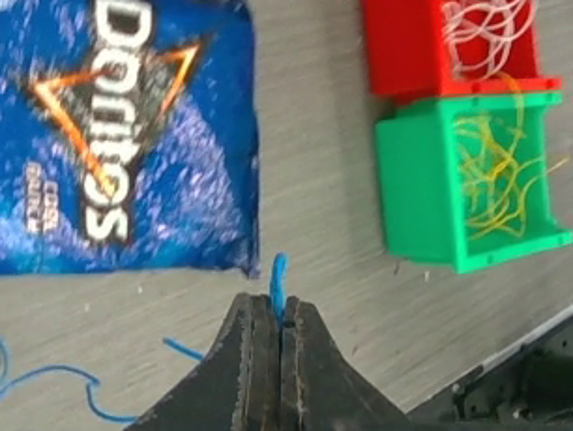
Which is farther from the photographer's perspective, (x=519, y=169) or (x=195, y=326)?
(x=519, y=169)

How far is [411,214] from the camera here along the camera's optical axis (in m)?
0.537

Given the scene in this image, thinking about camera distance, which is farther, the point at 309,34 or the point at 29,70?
the point at 309,34

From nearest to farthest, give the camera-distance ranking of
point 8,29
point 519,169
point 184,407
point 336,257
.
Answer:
point 184,407 → point 8,29 → point 336,257 → point 519,169

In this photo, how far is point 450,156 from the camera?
0.495 metres

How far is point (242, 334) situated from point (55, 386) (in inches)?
13.08

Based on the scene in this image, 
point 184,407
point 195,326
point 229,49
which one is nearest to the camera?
point 184,407

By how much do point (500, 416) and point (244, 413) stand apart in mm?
602

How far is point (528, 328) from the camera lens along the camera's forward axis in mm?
679

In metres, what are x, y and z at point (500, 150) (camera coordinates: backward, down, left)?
(-0.615, -0.054, -0.180)

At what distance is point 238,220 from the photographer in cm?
45.1

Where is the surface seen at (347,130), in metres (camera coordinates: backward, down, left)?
(-0.544, -0.063, -0.045)

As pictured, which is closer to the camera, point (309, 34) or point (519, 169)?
point (309, 34)

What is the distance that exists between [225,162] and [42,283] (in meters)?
0.126

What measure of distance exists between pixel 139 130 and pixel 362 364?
25.5 centimetres

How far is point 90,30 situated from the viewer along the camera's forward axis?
0.388 meters

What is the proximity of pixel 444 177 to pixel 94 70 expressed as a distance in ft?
0.792

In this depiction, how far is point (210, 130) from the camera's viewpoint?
0.432 m

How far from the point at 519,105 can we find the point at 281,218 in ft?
0.638

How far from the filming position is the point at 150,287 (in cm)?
44.8

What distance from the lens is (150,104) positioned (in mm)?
409

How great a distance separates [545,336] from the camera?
683 millimetres

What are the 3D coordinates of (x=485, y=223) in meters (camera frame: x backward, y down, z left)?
(-0.590, 0.007, -0.161)
